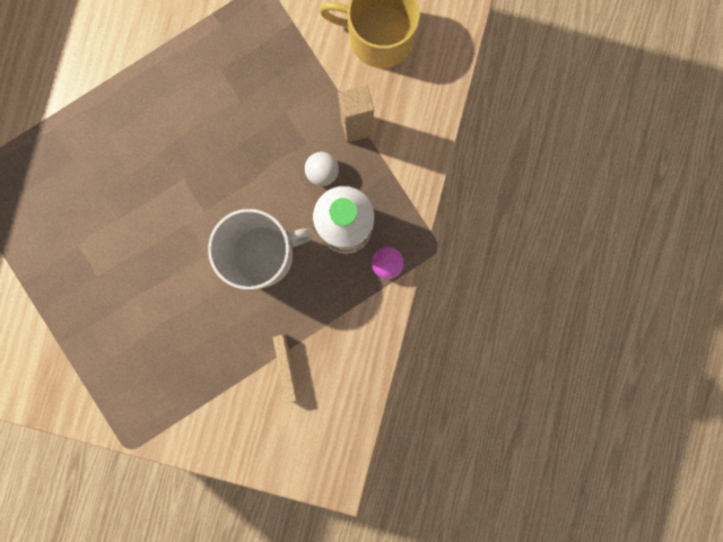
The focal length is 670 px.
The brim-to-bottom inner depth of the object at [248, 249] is 10.7cm.
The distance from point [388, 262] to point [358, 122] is 17.3cm.
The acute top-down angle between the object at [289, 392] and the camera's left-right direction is 78 degrees.
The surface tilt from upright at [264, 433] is 90 degrees.
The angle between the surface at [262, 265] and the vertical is 90 degrees.
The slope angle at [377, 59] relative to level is 89 degrees.
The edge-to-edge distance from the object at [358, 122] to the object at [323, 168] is 2.9cm.
